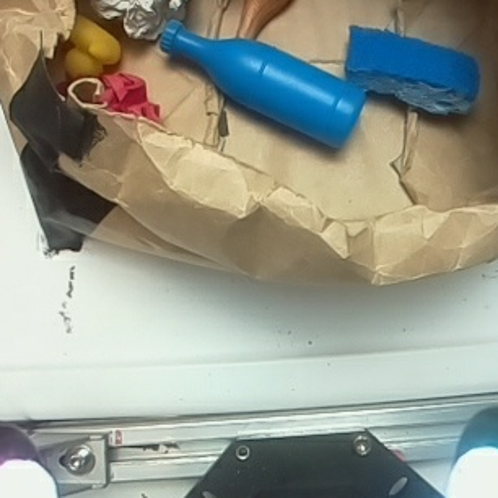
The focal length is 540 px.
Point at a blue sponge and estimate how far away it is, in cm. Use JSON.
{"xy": [412, 65], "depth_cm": 27.9}
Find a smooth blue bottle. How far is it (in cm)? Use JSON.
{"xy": [262, 82], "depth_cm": 28.6}
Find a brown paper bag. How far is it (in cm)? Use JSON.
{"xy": [275, 222], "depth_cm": 18.4}
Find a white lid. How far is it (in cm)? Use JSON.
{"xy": [308, 334], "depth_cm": 29.5}
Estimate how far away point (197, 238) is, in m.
0.201
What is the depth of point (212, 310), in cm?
29.7
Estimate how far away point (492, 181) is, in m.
0.287
